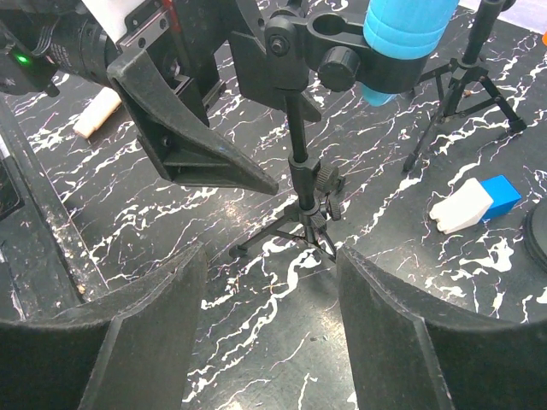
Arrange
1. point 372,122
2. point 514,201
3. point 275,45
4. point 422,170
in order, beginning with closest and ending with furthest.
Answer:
point 275,45 < point 514,201 < point 422,170 < point 372,122

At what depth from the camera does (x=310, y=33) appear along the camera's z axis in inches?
5.96

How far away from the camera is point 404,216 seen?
1.273 feet

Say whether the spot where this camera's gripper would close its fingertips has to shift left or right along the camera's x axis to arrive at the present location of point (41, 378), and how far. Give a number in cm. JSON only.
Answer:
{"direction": "left", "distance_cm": 3.3}

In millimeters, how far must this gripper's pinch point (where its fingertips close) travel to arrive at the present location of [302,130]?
101

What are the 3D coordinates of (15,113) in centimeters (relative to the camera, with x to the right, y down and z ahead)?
(-47.9, -17.7, 61.5)

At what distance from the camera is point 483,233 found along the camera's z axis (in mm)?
363

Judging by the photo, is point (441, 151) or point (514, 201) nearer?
point (514, 201)

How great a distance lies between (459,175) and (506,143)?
0.257 ft

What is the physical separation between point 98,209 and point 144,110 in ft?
1.086

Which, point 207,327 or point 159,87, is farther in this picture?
point 207,327

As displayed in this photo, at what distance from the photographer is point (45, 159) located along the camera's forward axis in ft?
1.767

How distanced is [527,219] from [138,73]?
39.7 centimetres

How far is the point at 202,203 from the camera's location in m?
0.444

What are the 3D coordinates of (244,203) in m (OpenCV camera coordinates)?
(-0.039, -0.006, 0.433)

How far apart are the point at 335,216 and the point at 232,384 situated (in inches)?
7.65

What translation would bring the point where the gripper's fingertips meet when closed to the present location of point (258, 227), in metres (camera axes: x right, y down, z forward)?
(-0.017, 0.004, 0.262)

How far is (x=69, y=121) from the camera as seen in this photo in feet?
1.889

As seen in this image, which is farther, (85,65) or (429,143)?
(429,143)

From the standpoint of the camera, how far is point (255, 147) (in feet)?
1.567

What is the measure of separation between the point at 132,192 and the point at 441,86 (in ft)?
1.445

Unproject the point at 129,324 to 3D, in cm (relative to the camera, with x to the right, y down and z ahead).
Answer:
(-3.1, 2.5, 7.1)

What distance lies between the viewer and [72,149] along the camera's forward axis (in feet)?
1.766

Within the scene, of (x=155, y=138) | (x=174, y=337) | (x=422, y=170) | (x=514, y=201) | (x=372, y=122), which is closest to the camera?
(x=174, y=337)

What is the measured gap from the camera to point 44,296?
0.414 metres

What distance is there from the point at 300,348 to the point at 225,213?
18.7 centimetres

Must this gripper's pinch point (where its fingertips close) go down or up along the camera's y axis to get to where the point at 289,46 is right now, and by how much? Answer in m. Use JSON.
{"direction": "up", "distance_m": 0.097}
